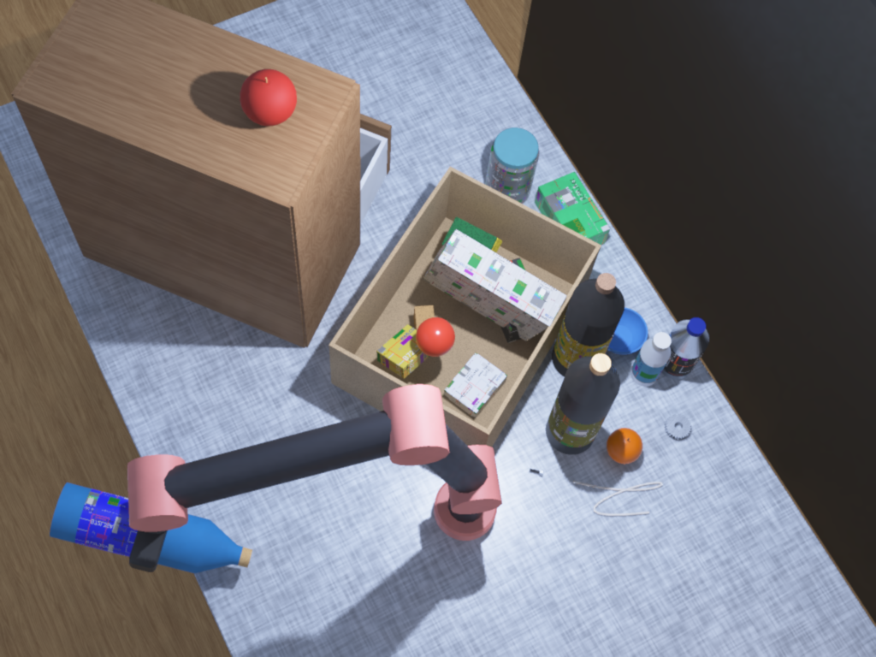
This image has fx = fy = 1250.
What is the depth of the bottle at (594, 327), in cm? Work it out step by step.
True size ≈ 8.4 cm
Edge pixels: (564, 316), (612, 335)
Size in pixels = √((612 - 564)² + (335 - 316)²) = 52 px
Depth = focal length × true size / size in pixels = 1250 × 8.4 / 52 = 201.9 cm
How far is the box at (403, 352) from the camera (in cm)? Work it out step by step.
True size ≈ 6.8 cm
Edge pixels: (391, 338), (416, 367)
Size in pixels = √((416 - 391)² + (367 - 338)²) = 38 px
Depth = focal length × true size / size in pixels = 1250 × 6.8 / 38 = 223.7 cm
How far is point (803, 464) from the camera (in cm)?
275.5
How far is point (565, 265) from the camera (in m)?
2.26
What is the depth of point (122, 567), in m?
2.73
